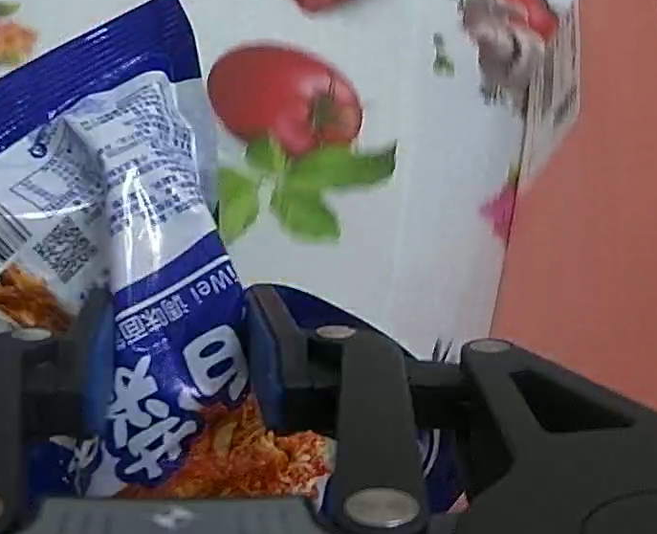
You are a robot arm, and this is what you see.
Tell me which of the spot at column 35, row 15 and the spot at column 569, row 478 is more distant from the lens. The spot at column 35, row 15.
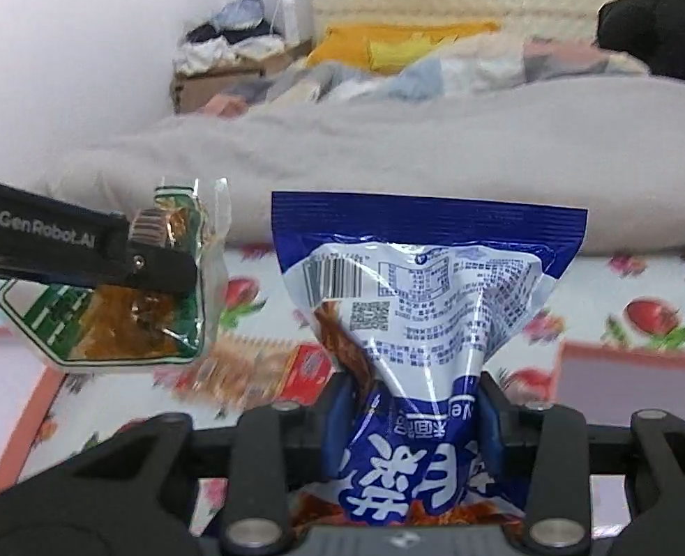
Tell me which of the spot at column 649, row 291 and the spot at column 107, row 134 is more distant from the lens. The spot at column 107, row 134.
